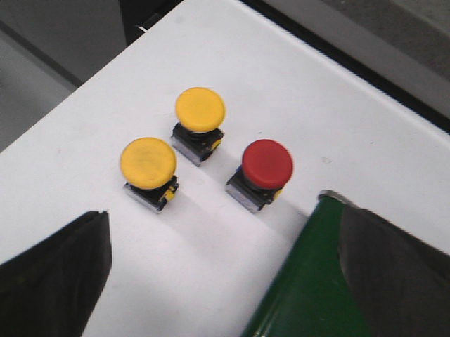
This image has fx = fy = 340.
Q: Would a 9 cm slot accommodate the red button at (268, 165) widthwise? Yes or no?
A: yes
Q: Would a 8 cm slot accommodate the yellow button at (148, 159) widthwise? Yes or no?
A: yes
